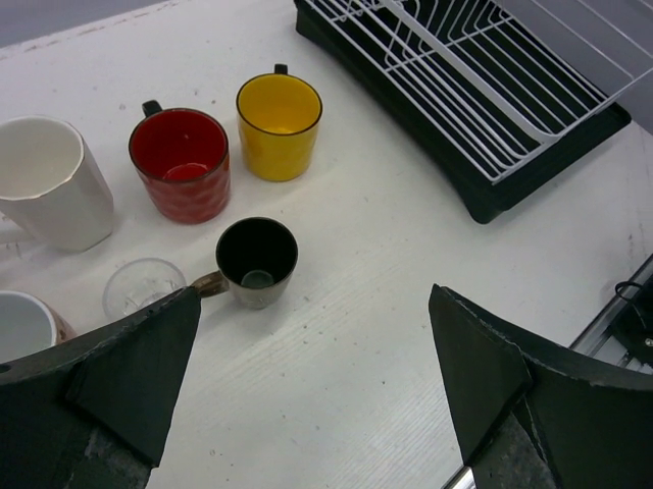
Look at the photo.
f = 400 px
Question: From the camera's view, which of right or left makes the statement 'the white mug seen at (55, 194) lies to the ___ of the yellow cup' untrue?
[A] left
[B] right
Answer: B

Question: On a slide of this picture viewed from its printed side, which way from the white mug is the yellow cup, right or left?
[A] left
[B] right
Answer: B

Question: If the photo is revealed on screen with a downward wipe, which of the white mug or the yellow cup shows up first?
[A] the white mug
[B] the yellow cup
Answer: B

